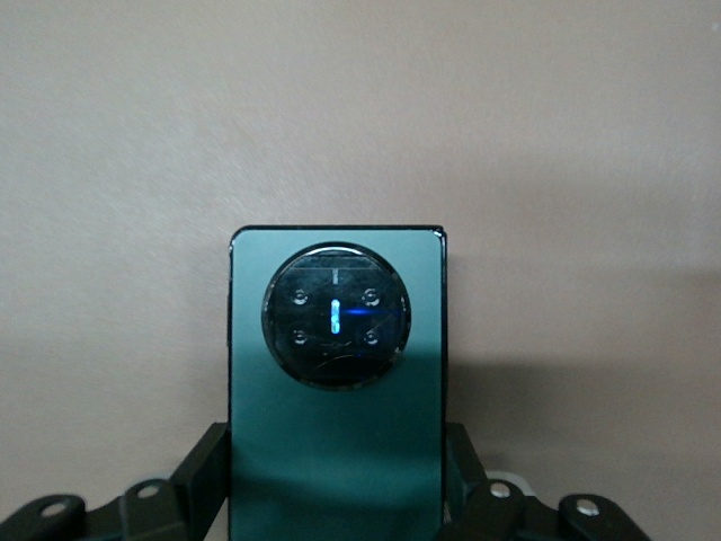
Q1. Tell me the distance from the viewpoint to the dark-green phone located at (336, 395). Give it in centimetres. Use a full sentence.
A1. The distance between the lens and the dark-green phone located at (336, 395) is 13.5cm.

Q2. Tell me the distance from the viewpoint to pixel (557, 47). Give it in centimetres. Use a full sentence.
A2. The distance between the lens and pixel (557, 47) is 18.7cm.

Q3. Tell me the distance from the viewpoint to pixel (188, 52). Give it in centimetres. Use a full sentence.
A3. The distance between the lens and pixel (188, 52) is 17.7cm.

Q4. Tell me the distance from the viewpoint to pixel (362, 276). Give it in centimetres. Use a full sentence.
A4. The distance between the lens and pixel (362, 276) is 13.3cm.

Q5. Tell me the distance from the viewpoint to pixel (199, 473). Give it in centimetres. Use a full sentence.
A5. The distance between the lens and pixel (199, 473) is 12.5cm.

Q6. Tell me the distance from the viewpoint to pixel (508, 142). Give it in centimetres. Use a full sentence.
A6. The distance between the lens and pixel (508, 142) is 18.4cm.

